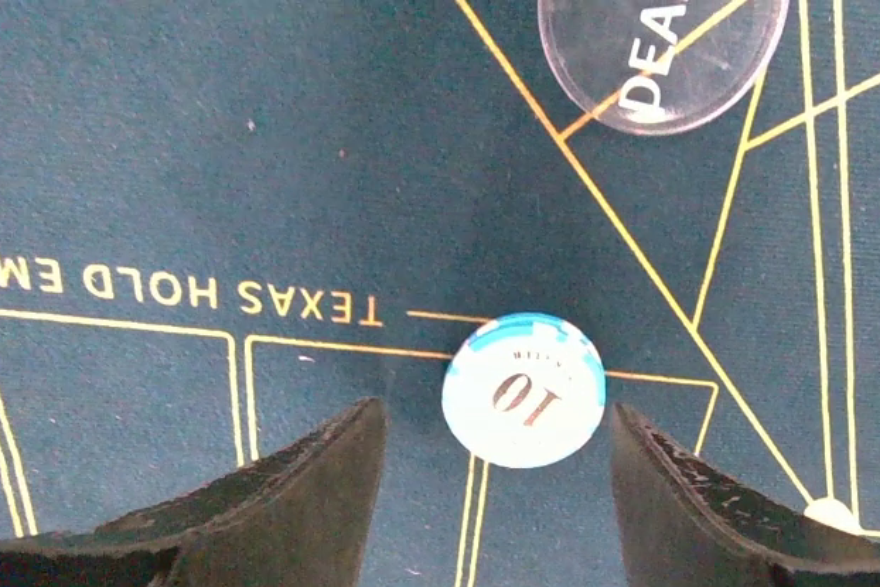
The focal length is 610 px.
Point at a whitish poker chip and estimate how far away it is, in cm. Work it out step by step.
Position in the image: (524, 382)
Edges: (443, 390), (604, 390)
Apparent span = 604 - 443 = 161 px
True span ~ 4.0 cm
Depth = focal length * true span / apparent span = 610 * 4.0 / 161 = 15.2 cm
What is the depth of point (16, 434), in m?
0.159
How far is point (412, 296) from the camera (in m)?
0.149
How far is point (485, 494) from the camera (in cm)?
17.5
